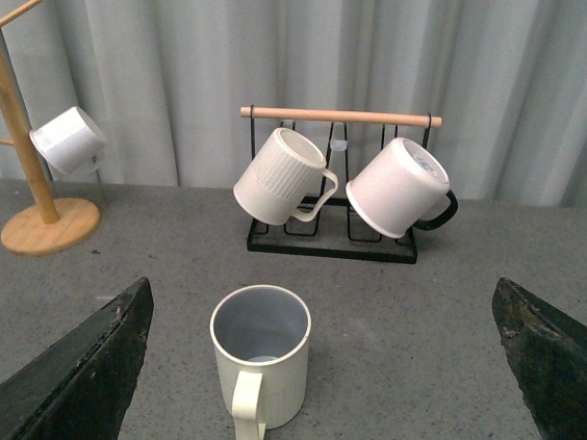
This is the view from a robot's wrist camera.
Current distance from fingertips to the cup?
Answer:
34.4 centimetres.
